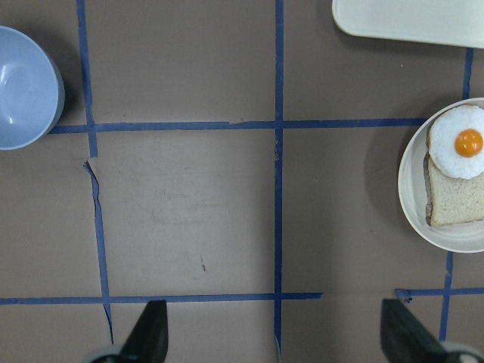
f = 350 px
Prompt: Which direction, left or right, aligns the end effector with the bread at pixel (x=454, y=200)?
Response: right

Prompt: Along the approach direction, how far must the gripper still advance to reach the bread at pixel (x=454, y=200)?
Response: ~29.7 cm

